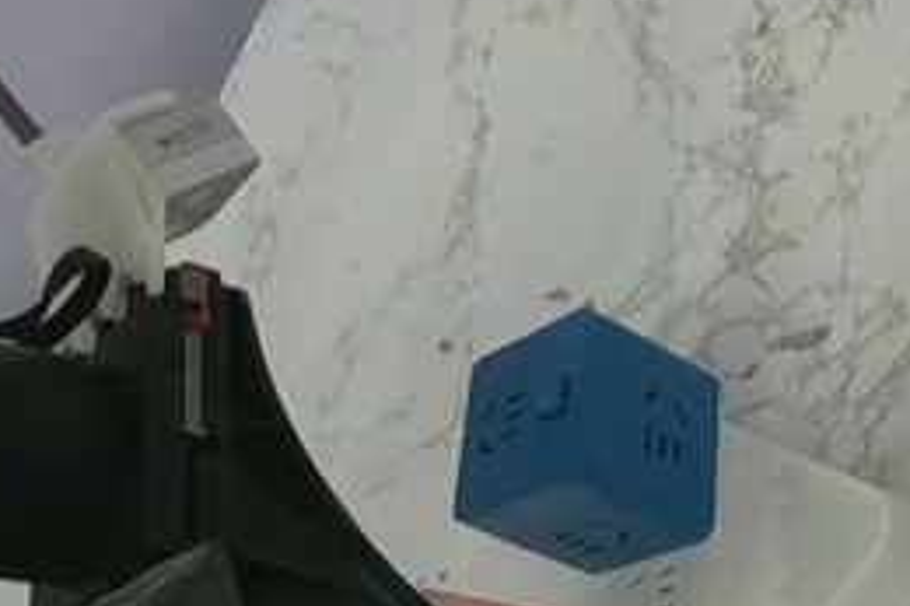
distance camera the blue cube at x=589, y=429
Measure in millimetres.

403

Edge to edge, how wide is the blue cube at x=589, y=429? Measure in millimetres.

79

